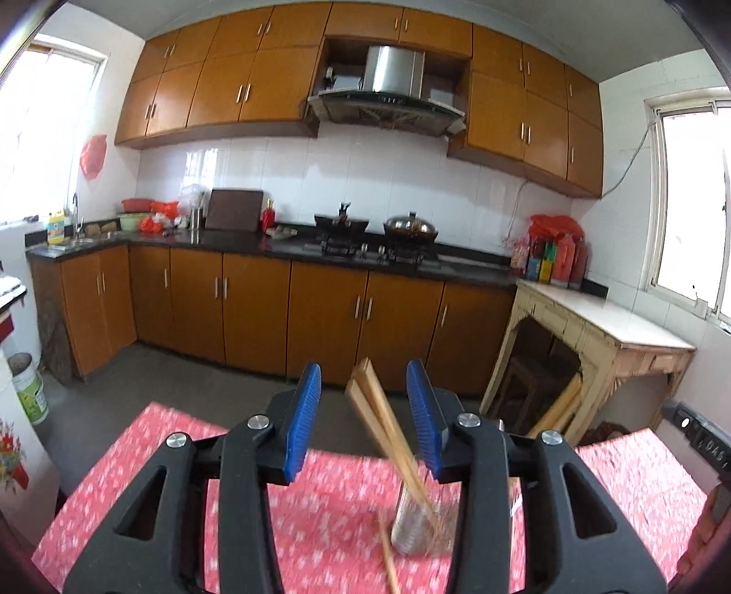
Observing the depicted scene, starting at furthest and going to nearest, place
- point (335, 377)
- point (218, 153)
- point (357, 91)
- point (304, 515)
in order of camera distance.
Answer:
1. point (218, 153)
2. point (335, 377)
3. point (357, 91)
4. point (304, 515)

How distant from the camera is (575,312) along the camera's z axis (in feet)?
2.68

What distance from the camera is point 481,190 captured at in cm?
174.3

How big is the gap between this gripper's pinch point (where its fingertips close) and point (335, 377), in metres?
1.45

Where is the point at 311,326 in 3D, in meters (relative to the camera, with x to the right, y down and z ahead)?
(-0.271, 0.149, 1.416)

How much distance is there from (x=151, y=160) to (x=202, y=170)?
0.62m

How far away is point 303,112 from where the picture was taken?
1287 millimetres

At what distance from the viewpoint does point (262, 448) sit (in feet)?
0.22

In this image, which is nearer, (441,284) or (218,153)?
(441,284)

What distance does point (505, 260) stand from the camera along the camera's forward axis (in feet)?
6.09

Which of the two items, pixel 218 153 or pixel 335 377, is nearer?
pixel 335 377

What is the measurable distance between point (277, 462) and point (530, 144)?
1865 millimetres

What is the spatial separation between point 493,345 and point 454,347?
23.4 cm

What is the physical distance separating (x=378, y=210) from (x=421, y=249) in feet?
1.38

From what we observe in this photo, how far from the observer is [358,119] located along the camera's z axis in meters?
1.52

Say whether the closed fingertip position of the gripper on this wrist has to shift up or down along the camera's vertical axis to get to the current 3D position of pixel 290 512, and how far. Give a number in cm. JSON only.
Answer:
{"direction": "down", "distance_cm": 24.4}

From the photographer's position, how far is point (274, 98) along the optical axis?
124.9 centimetres

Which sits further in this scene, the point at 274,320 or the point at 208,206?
the point at 208,206

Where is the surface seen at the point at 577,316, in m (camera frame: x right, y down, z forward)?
(0.761, 0.069, 0.799)

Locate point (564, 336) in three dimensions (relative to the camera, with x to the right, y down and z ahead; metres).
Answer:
(0.754, 0.151, 0.869)

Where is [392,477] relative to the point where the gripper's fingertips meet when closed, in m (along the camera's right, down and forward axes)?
(0.042, 0.237, 0.232)

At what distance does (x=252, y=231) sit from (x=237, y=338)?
73.5cm

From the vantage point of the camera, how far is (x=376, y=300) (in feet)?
4.50

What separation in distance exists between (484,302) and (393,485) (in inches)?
47.30

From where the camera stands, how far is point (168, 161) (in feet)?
5.48

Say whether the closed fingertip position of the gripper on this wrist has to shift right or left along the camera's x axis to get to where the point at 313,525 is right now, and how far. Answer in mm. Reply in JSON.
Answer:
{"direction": "left", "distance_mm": 64}

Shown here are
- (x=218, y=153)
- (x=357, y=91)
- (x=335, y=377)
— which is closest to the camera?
(x=357, y=91)
